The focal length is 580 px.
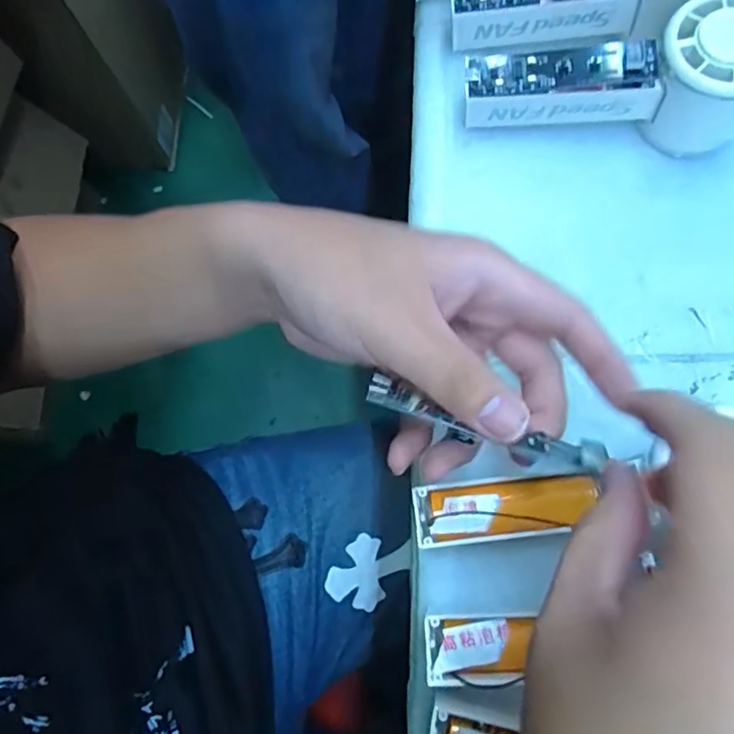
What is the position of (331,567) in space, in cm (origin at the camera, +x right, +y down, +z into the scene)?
(-2.6, 14.7, 43.3)

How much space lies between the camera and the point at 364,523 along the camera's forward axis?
1.454 ft

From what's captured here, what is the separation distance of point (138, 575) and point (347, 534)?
5.65 inches

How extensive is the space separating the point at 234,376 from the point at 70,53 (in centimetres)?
56.2

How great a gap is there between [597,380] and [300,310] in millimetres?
113

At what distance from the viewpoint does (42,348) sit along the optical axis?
12.26 inches

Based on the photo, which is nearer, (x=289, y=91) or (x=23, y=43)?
(x=289, y=91)

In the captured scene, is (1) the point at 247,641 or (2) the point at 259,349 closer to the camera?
(1) the point at 247,641

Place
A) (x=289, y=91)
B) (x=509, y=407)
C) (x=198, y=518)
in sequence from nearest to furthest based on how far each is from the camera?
(x=509, y=407) < (x=198, y=518) < (x=289, y=91)

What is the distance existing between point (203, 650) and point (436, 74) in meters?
0.39

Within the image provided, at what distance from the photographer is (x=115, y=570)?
38.9cm

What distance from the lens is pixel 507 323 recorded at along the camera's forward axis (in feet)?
0.71

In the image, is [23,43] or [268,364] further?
[268,364]

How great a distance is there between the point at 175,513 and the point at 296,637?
127mm

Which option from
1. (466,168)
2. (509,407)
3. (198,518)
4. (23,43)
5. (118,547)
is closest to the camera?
(509,407)

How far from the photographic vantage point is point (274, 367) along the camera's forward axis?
1088 mm

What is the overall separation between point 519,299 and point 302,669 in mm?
333

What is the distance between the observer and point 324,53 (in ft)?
1.80

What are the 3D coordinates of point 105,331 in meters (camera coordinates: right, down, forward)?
(-0.130, -0.018, 0.297)

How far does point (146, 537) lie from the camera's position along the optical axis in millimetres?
418

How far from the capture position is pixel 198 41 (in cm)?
49.1

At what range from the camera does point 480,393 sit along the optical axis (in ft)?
0.62

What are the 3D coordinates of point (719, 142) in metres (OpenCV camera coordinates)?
(0.194, -0.123, 0.305)
